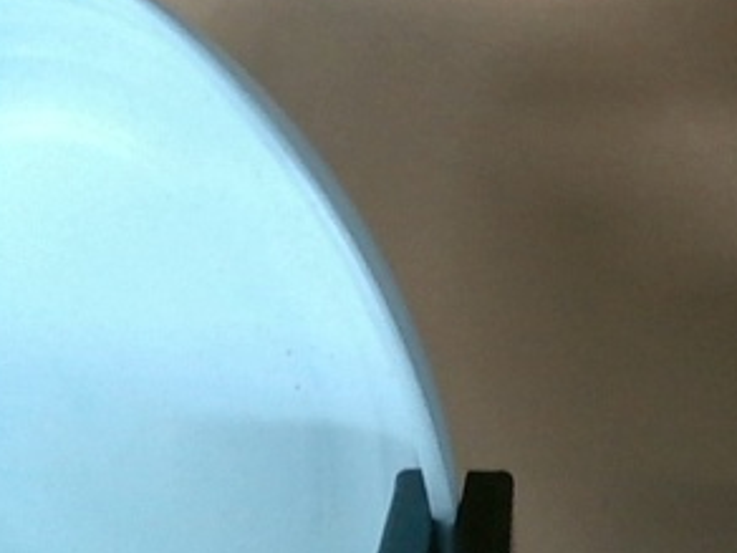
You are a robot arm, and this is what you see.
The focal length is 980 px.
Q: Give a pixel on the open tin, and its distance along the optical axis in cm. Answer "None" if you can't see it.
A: None
Q: Taking depth into account, what's the distance between the spot at 326,458 and the spot at 379,8 (cm)?
A: 14.5 centimetres
Q: What's the as-the-crow-flies distance from the spot at 548,61 to the blue plate at 31,339 (cm)? Answer "None" if you can't see it.
A: 14.0 centimetres
